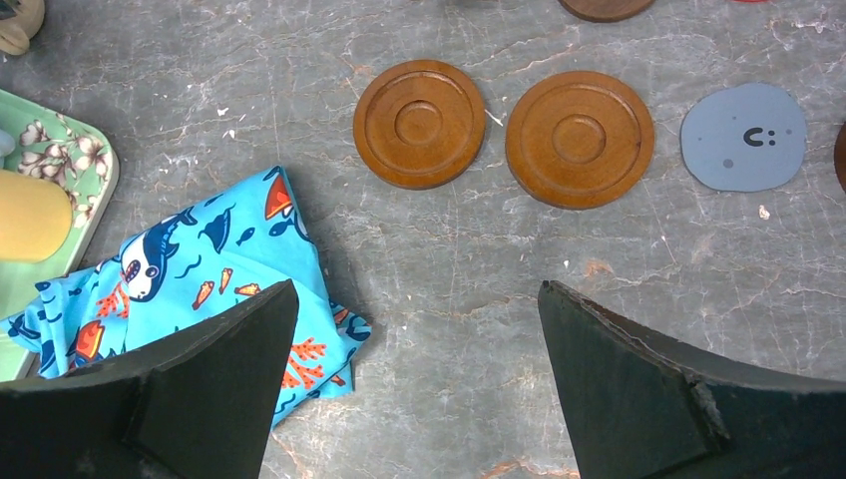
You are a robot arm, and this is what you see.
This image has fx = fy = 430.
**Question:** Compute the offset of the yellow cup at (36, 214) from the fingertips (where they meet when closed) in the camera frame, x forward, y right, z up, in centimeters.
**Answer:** (22.5, -33.5, 4.0)

